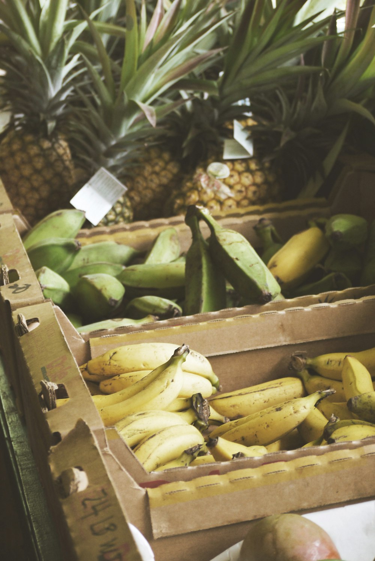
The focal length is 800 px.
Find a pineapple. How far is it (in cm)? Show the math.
Pixel: (227, 187)
Endpoints: (168, 202), (276, 178)
Span in the image = √((276 − 168)² + (202 − 178)²) = 111 px
Actual span ≈ 18.2 cm
Depth = focal length × actual span / span in the image = 800 × 18.2 / 111 = 131.2 cm
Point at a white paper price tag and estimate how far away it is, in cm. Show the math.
Pixel: (98, 195)
Endpoints: (84, 211), (114, 177)
Span in the image = √((114 − 84)² + (211 − 177)²) = 45 px
Actual span ≈ 7.1 cm
Depth = focal length × actual span / span in the image = 800 × 7.1 / 45 = 126.2 cm
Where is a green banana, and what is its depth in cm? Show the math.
Pixel: (201, 274)
Endpoints: (190, 207), (207, 311)
Span in the image = √((207 − 190)² + (311 − 207)²) = 105 px
Actual span ≈ 13.5 cm
Depth = focal length × actual span / span in the image = 800 × 13.5 / 105 = 102.9 cm
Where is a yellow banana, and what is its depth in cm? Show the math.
Pixel: (143, 362)
Endpoints: (82, 365), (209, 362)
Span in the image = √((209 − 82)² + (365 − 362)²) = 127 px
Actual span ≈ 14.0 cm
Depth = focal length × actual span / span in the image = 800 × 14.0 / 127 = 88.2 cm
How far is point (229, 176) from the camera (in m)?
1.306
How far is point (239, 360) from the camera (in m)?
0.958
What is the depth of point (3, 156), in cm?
129.9
